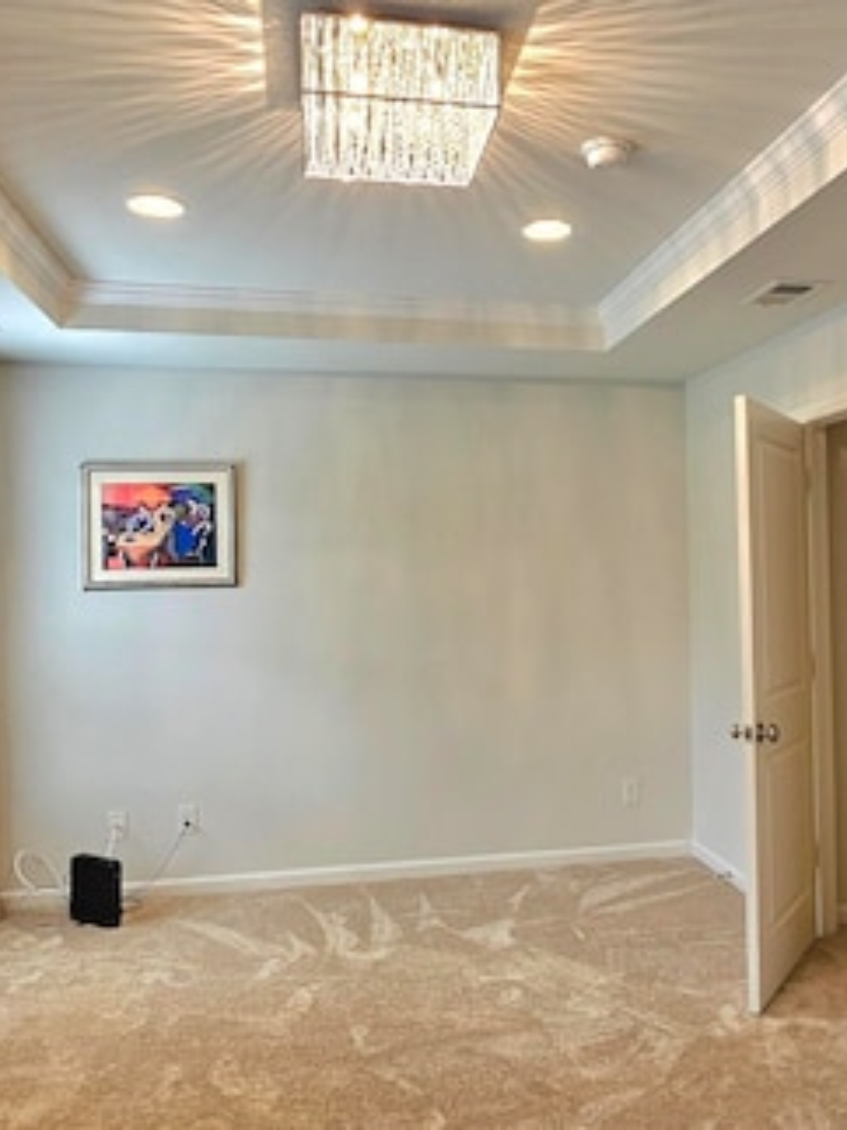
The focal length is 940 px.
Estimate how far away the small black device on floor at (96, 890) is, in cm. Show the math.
Endpoints: (96, 853), (96, 927)
Physical size ≈ 29.9 cm
Size in the image = 927 - 853 = 74 px
Distance from the camera = focal length × physical size / size in the image = 940 × 29.9 / 74 = 379.8 cm
